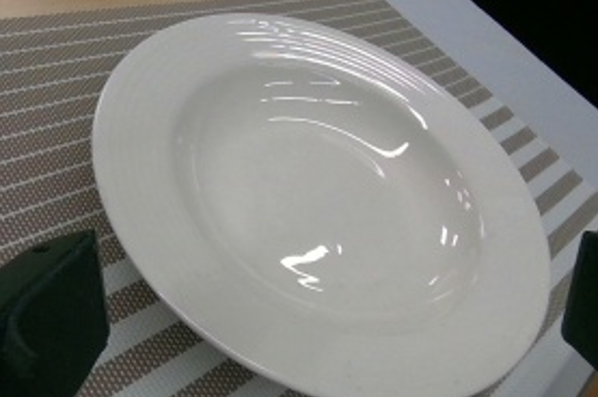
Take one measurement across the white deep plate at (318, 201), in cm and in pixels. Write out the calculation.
True size ≈ 20.1 cm
Opposite edges: (115, 74), (526, 348)
Size in the image = sqrt((526 - 115)^2 + (348 - 74)^2) = 494 px
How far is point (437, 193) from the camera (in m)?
0.251
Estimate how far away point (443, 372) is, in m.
0.170
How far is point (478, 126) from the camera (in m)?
0.266
